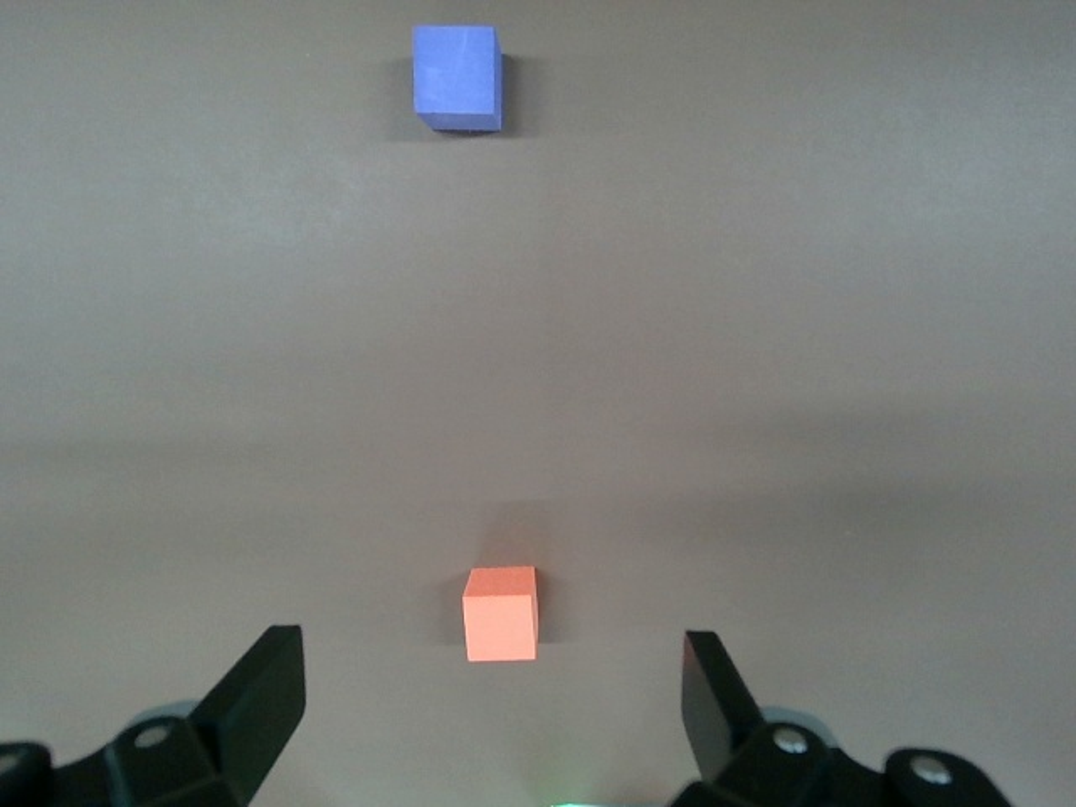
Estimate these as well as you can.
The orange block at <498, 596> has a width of 63 mm.
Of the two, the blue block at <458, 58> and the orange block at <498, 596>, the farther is the orange block.
